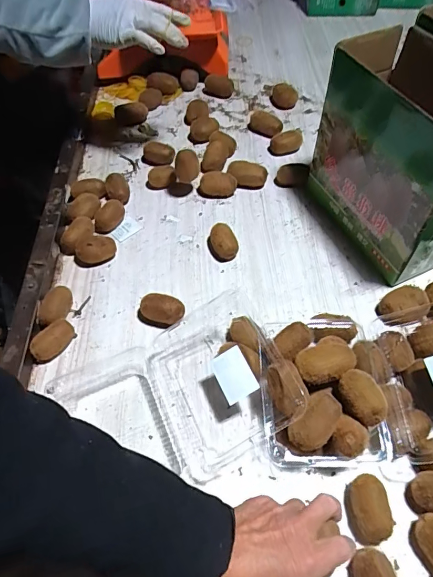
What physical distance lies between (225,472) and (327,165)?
526 mm

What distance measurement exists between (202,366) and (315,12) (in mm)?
1381

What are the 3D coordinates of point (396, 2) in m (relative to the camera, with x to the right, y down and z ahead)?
(0.639, -1.013, 1.453)

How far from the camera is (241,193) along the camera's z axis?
31.60 inches

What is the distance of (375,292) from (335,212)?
6.65 inches

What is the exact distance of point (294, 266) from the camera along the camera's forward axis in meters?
0.668

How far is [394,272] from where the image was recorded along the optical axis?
61.7cm

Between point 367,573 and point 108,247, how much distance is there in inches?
21.41

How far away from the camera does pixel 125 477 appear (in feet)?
1.057

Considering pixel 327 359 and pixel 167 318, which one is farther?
pixel 167 318

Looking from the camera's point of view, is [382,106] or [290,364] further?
[382,106]

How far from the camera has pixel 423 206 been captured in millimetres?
523

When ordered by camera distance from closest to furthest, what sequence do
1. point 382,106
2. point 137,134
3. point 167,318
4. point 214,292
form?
point 167,318, point 214,292, point 382,106, point 137,134

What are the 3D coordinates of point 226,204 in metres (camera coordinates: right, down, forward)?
(0.020, -0.162, 0.786)

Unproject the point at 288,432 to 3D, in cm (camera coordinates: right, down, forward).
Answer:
(7.8, 15.6, 44.3)

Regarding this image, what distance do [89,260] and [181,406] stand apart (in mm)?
294

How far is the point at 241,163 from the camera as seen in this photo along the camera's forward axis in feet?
2.709

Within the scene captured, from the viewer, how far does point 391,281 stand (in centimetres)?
63.1

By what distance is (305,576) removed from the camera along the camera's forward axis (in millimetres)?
345

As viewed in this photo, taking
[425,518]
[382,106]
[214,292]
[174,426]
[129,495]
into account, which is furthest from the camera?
[382,106]

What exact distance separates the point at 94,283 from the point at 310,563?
1.566 feet

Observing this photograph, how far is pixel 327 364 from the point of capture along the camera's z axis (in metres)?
0.473
